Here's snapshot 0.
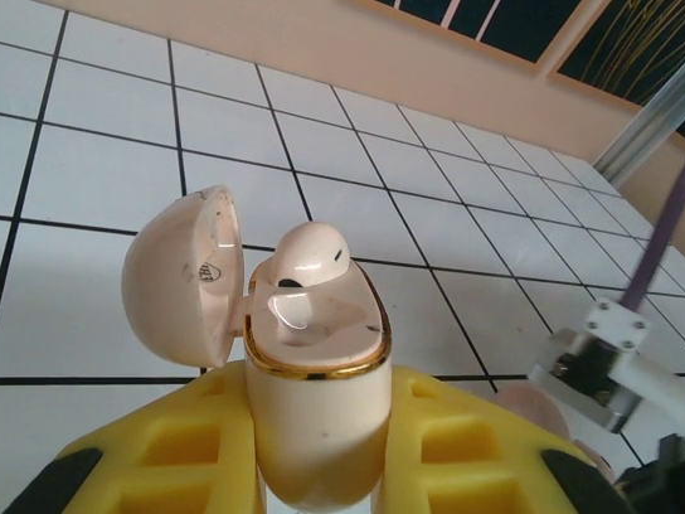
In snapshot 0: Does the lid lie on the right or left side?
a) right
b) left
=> b) left
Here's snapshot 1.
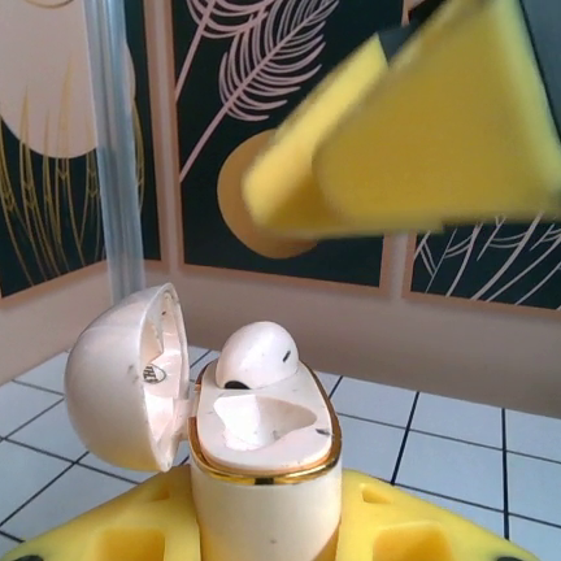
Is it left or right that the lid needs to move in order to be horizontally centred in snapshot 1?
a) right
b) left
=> a) right
